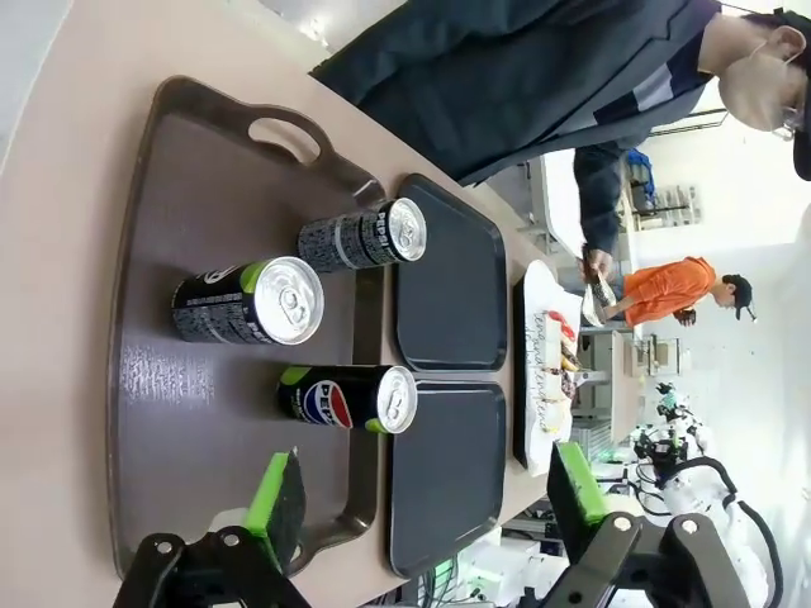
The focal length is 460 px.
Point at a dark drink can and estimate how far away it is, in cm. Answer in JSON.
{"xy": [387, 234], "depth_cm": 35.3}
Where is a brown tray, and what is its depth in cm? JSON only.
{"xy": [221, 199], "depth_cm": 35.6}
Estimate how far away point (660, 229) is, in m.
2.929
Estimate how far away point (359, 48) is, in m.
0.592
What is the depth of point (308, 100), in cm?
45.1
